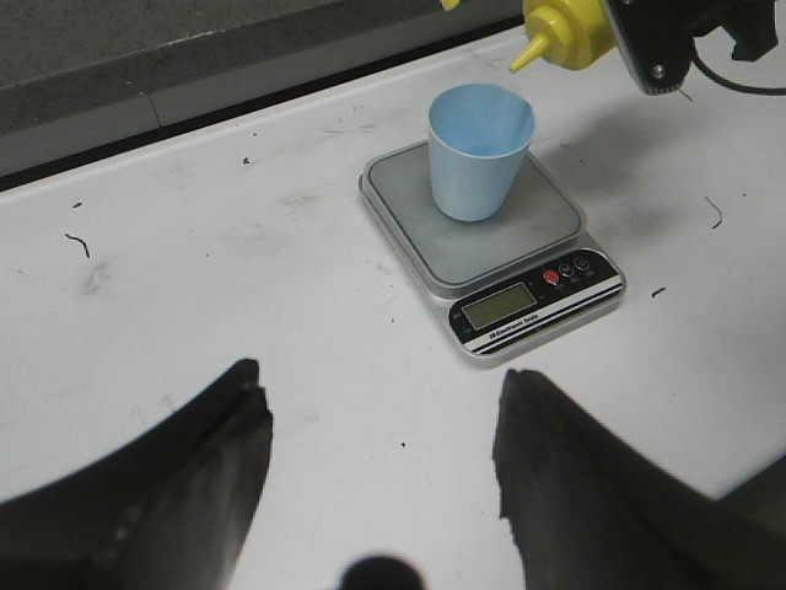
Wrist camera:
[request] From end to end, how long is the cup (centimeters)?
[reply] Around 9.9 cm.
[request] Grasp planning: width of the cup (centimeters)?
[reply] Around 6.8 cm.
